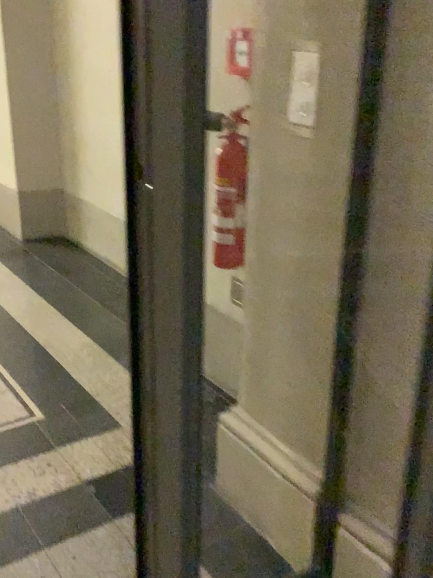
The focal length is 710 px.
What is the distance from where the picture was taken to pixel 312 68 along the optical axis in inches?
57.9

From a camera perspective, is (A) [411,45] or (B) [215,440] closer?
(A) [411,45]

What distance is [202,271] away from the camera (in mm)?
965

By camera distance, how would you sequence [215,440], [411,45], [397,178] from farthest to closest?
[215,440] → [397,178] → [411,45]

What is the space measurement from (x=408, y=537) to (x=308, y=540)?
760mm

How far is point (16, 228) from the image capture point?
4.39 meters

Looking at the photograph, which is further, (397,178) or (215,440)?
(215,440)

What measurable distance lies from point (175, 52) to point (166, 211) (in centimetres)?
22

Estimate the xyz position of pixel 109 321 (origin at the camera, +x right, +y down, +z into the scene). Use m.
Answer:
(-0.49, 0.15, 3.20)

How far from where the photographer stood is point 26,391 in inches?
102

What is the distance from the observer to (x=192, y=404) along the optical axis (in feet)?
3.44

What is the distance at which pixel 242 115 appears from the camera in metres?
2.19

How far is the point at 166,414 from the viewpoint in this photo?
115 centimetres

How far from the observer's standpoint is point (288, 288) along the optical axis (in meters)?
1.69

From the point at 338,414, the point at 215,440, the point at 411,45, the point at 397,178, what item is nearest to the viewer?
the point at 411,45

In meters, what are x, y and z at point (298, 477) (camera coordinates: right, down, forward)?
(0.20, 0.46, 1.75)

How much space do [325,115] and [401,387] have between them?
1.86 feet

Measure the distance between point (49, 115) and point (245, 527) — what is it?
2869 millimetres

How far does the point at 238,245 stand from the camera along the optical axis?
228 cm

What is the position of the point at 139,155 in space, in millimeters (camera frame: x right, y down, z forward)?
(-121, -209, 1099)

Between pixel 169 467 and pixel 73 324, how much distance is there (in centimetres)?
206

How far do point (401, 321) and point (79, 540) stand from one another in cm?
105

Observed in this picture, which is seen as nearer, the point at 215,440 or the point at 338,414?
the point at 338,414
